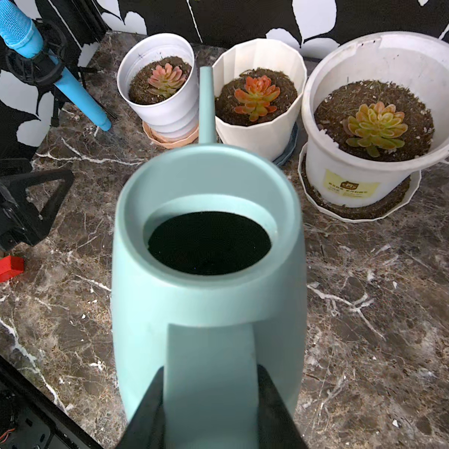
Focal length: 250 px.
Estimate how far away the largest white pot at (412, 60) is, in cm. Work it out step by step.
Actual size ≈ 16.7 cm
Opposite edges: (342, 45), (419, 169)
Size in pixels = √((419 - 342)² + (169 - 45)²) = 146 px
Distance from the camera = focal length × actual size / size in pixels = 250 × 16.7 / 146 = 28.6 cm
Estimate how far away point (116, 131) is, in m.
0.55
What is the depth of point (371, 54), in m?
0.31
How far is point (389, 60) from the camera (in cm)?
30.9
